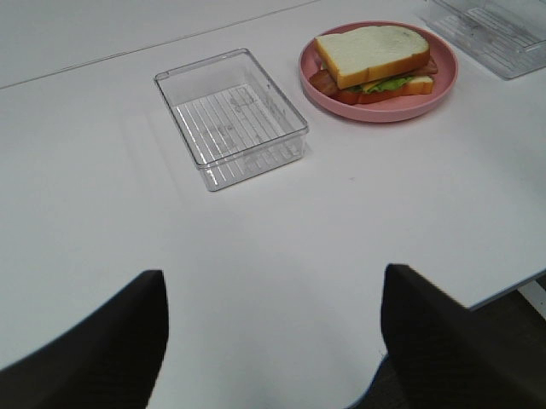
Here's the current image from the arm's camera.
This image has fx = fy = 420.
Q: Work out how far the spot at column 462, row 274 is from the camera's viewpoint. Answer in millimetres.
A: 390 mm, roughly.
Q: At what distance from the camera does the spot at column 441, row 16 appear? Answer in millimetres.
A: Approximately 658 mm.
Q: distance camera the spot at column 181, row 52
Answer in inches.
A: About 26.5 in.
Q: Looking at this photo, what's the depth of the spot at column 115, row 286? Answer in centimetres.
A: It's roughly 40.3 cm from the lens.
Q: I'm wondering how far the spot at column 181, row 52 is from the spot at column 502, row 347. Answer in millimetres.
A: Roughly 669 mm.
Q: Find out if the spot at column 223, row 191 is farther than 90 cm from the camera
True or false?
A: False
